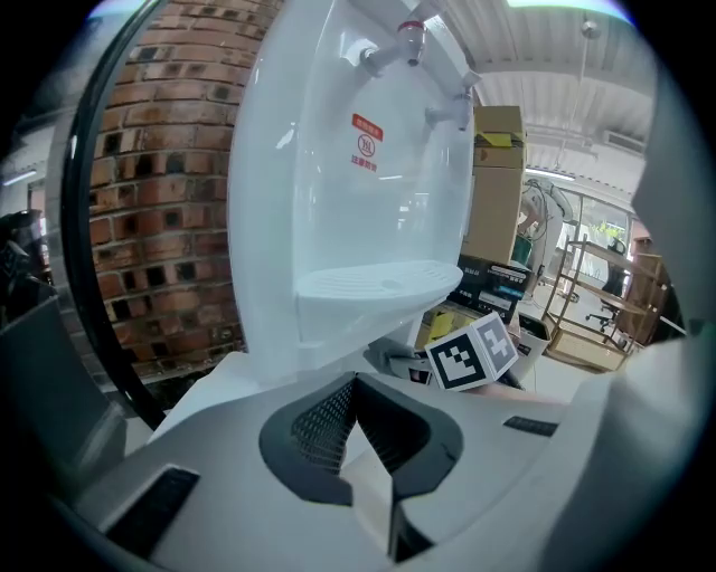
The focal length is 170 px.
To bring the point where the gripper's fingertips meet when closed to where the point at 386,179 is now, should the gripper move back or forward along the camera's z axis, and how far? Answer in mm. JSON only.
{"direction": "forward", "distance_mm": 25}

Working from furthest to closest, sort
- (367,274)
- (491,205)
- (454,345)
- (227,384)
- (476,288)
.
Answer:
(476,288)
(491,205)
(454,345)
(367,274)
(227,384)

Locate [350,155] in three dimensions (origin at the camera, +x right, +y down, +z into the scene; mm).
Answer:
(-6, -93, 105)

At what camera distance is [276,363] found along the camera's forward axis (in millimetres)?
85

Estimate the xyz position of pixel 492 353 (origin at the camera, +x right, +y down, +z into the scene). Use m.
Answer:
(0.144, 0.075, 0.145)

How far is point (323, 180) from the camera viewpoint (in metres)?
0.099

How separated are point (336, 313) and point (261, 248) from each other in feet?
0.158

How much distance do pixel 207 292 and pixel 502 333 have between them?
53.7 cm

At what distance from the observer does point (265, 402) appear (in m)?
0.063

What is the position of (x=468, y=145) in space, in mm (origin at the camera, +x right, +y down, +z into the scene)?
(160, -202, 179)

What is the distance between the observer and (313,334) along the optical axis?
3.69 inches

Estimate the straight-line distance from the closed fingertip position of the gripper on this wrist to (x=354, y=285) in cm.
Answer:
5.4

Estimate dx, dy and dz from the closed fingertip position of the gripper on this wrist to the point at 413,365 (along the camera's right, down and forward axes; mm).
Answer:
(83, 84, 147)

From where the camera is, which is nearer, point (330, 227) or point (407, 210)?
point (330, 227)

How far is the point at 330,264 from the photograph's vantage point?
122 millimetres

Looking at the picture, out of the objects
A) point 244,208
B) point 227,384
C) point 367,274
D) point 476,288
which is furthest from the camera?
point 476,288

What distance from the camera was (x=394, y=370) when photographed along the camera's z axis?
277 mm

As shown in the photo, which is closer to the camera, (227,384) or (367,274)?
(227,384)

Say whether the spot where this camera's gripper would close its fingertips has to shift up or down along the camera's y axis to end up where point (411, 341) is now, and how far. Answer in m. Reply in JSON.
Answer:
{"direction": "down", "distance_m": 0.062}

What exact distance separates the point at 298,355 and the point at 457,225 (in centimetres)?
25.6

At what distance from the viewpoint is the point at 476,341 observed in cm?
14.9

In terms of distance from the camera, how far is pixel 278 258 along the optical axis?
0.228 ft

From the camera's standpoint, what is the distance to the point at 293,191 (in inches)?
2.54

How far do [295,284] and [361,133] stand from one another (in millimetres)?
122

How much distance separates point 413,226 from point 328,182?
0.381 ft

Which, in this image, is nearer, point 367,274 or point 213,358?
point 367,274

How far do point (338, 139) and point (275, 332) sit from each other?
129 millimetres
